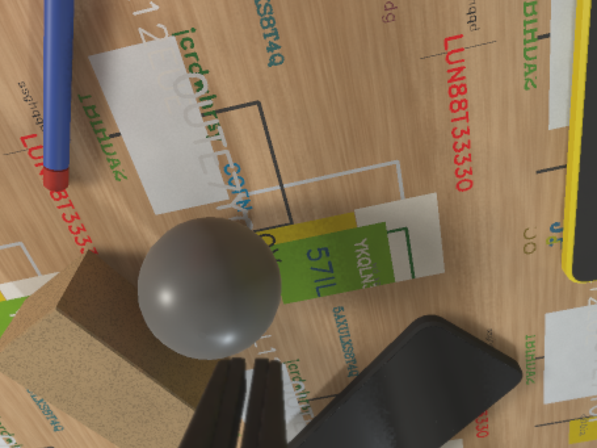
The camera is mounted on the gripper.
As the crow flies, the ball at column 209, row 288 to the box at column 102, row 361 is 7 cm.
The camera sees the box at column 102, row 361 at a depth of 22 cm.
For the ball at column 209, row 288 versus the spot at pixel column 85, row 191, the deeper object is the spot at pixel column 85, row 191.
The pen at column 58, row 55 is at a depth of 19 cm.
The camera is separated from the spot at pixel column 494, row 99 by 21 cm.
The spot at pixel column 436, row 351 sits 27 cm from the camera.
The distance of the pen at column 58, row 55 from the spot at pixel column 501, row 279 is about 21 cm.
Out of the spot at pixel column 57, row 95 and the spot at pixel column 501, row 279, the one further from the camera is the spot at pixel column 501, row 279.
